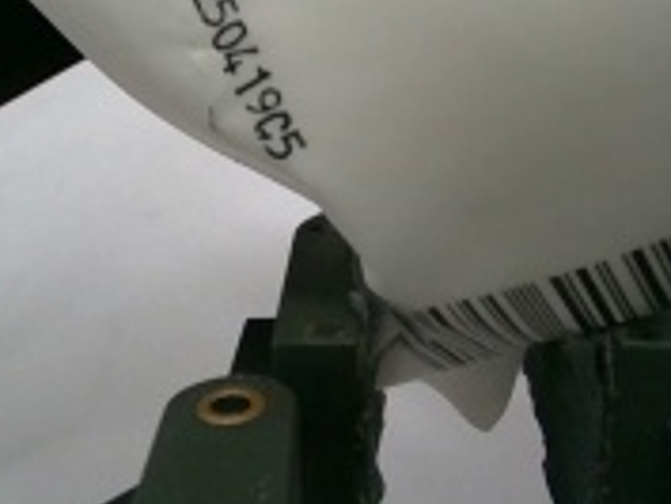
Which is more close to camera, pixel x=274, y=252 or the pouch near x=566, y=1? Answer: The pouch near x=566, y=1.
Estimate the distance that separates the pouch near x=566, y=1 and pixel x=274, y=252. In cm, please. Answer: About 19.6 cm.
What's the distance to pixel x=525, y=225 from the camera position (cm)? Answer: About 7.4 cm.
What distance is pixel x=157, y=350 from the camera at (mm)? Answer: About 234 mm.
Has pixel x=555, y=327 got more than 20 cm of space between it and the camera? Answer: No.
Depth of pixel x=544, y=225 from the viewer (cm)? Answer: About 7.4 cm.
